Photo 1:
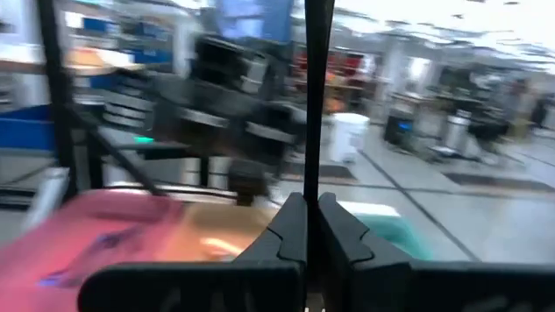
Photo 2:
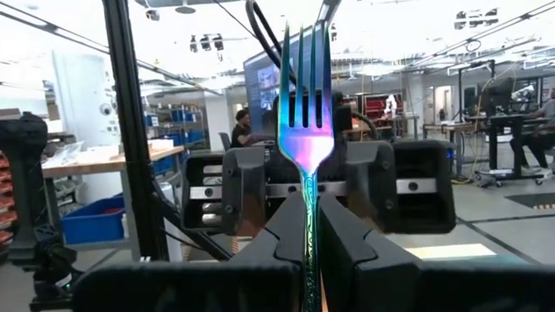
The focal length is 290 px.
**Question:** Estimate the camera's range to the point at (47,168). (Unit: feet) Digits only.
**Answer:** 6

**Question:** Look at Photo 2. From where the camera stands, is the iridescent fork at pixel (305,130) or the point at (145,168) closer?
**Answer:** iridescent fork at pixel (305,130)

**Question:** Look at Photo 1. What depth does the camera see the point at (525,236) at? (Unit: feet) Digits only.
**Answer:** 8

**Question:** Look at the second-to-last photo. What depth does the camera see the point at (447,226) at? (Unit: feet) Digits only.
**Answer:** 8

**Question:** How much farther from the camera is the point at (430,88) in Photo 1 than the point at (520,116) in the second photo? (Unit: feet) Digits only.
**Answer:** 3

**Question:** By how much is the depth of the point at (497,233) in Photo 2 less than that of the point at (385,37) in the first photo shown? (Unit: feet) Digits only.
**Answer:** 7

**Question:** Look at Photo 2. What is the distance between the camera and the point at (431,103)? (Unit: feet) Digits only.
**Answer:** 17

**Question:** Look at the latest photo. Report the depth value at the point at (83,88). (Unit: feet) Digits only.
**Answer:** 12

